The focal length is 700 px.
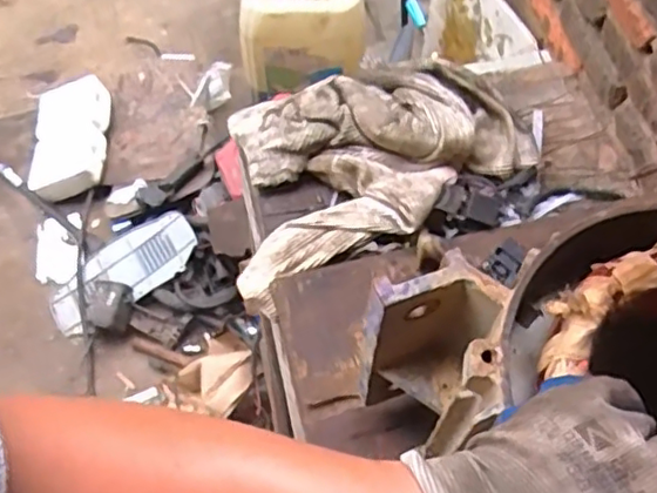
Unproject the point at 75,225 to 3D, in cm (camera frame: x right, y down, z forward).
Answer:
(-58.8, -4.8, 165.5)

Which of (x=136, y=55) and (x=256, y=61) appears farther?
(x=136, y=55)

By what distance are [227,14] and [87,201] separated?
0.77 metres

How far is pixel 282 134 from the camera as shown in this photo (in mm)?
701

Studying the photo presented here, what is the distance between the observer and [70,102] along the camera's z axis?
1725 mm

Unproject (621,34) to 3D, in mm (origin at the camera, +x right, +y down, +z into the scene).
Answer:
(457, -331, 1081)

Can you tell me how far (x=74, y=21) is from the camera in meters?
2.23

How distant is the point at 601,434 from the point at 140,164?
1.55 m

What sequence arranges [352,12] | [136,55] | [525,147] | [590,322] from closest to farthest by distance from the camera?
[590,322], [525,147], [352,12], [136,55]

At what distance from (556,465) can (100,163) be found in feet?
5.02

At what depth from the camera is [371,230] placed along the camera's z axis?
0.65m

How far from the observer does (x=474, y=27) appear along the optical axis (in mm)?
1541

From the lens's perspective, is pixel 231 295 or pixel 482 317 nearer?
pixel 482 317

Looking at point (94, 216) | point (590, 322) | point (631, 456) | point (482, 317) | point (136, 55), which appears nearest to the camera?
point (631, 456)

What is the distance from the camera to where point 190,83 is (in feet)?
5.93

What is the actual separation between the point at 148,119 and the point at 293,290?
4.137 feet

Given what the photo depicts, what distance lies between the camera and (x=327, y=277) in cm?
64.1

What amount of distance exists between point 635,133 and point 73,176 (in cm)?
119.8

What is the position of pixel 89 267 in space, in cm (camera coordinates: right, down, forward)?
(-53.1, 4.6, 158.2)

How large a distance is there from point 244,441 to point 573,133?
552 mm

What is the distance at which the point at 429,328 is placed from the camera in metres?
0.45

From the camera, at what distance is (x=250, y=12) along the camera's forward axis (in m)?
1.46

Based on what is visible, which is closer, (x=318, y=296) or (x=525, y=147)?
(x=318, y=296)
